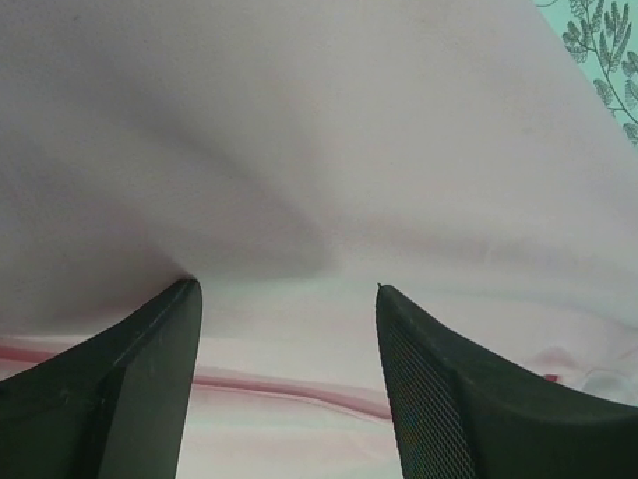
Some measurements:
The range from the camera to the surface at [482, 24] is 160 mm.
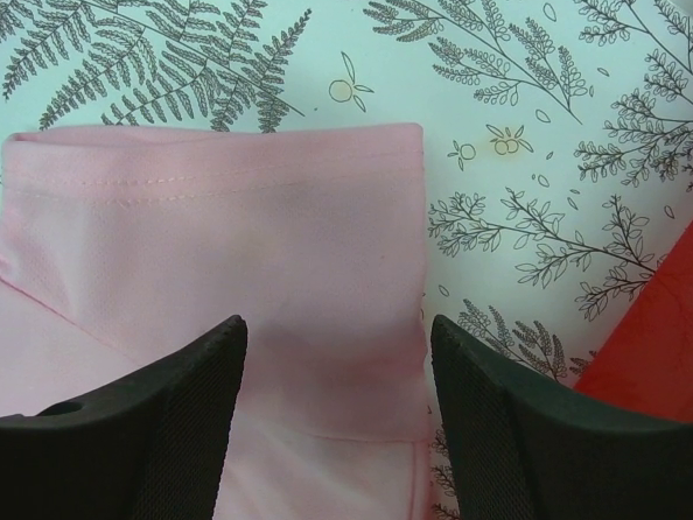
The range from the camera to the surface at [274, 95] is 169 mm.
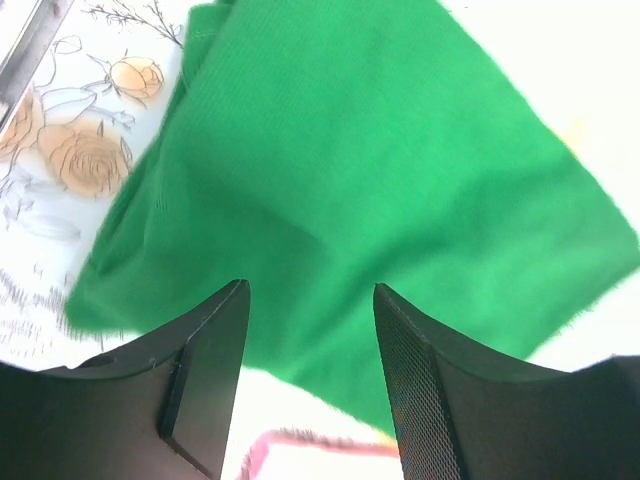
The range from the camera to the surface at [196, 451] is 86 mm.
